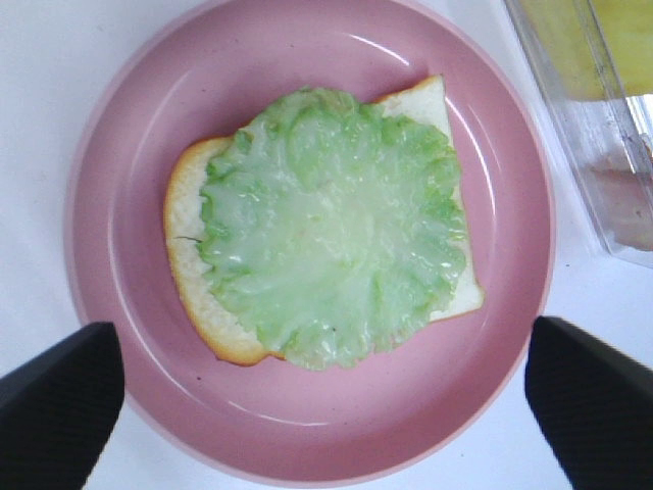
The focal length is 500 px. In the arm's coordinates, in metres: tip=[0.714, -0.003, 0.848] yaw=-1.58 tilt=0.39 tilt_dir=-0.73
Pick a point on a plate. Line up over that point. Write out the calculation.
Plate: at (272, 423)
Where the gripper would land: (264, 284)
Offset right in the image ≈ 0.008 m
Offset up in the image ≈ -0.067 m
Image right, in the arm's axes = (cos(yaw), sin(yaw)) = (cos(-1.58), sin(-1.58)) = (-0.009, -1.000)
Image up, in the arm's axes = (-sin(yaw), cos(yaw)) = (1.000, -0.009)
Move = offset right × image right + offset up × image up = 0.008 × (-0.009, -1.000) + (-0.067) × (1.000, -0.009) = (-0.067, -0.007) m
Goal = tip + move = (0.714, -0.003) + (-0.067, -0.007) = (0.647, -0.010) m
Length of the move = √((-0.067)² + (-0.007)²) = 0.067 m
Lined up before the move (within 0.02 m)? 0.067 ≥ 0.02, so no
